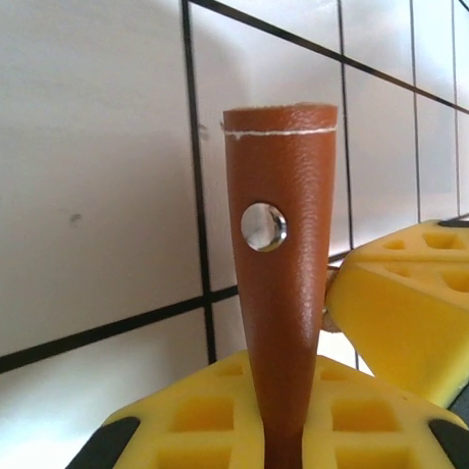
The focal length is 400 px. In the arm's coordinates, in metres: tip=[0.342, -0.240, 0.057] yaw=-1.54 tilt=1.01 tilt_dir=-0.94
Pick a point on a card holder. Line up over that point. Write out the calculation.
Card holder: at (278, 285)
Spot straight below the gripper: (162, 342)
Gap right in the image ≈ -0.033 m (measured parallel to the ground, though from here the point appears right of the landing spot)
Gap up in the image ≈ 0.024 m
Image right, in the arm's axes = (cos(yaw), sin(yaw)) = (cos(-1.54), sin(-1.54)) = (0.031, -1.000)
Image up, in the arm's axes = (-sin(yaw), cos(yaw)) = (1.000, 0.031)
Move = gap right * image right + gap up * image up = -0.033 * (0.031, -1.000) + 0.024 * (1.000, 0.031) = (0.023, 0.034) m
Target = tip + move = (0.342, -0.240) + (0.023, 0.034) = (0.365, -0.206) m
Length of the move = sqrt(0.023^2 + 0.034^2) = 0.041 m
Already lined up (within 0.02 m)? 0.041 >= 0.02, so no
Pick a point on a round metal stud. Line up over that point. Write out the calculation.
Round metal stud: at (263, 227)
Spot straight below the gripper: (162, 342)
Gap right in the image ≈ -0.036 m (measured parallel to the ground, though from here the point appears right of the landing spot)
Gap up in the image ≈ 0.032 m
Image right, in the arm's axes = (cos(yaw), sin(yaw)) = (cos(-1.54), sin(-1.54)) = (0.031, -1.000)
Image up, in the arm's axes = (-sin(yaw), cos(yaw)) = (1.000, 0.031)
Move = gap right * image right + gap up * image up = -0.036 * (0.031, -1.000) + 0.032 * (1.000, 0.031) = (0.031, 0.037) m
Target = tip + move = (0.342, -0.240) + (0.031, 0.037) = (0.373, -0.203) m
Length of the move = sqrt(0.031^2 + 0.037^2) = 0.048 m
Already lined up (within 0.02 m)? 0.048 >= 0.02, so no
